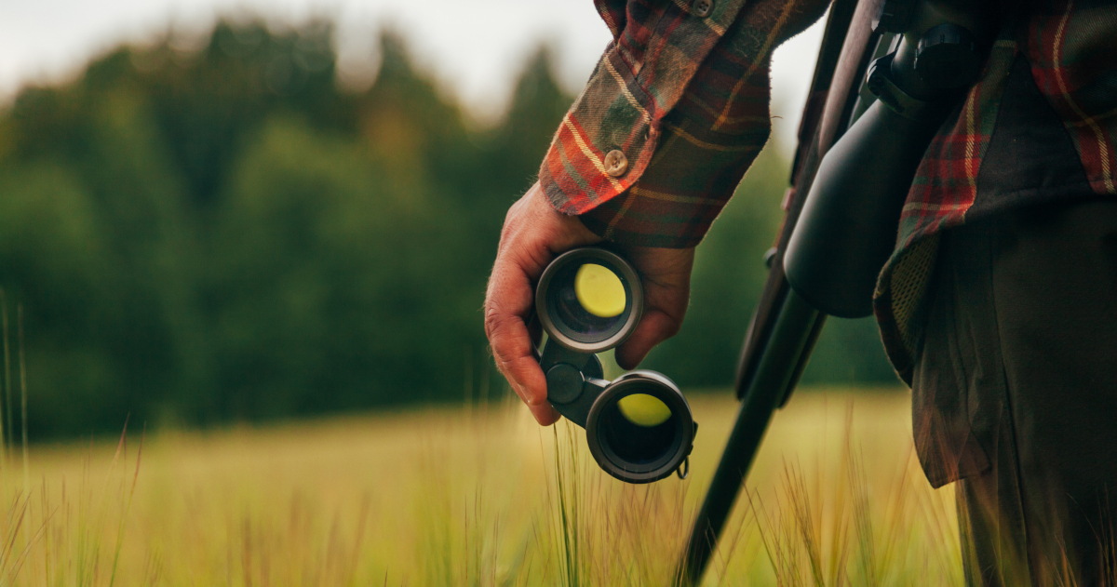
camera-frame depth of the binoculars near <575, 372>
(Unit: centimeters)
About 49.9 centimeters
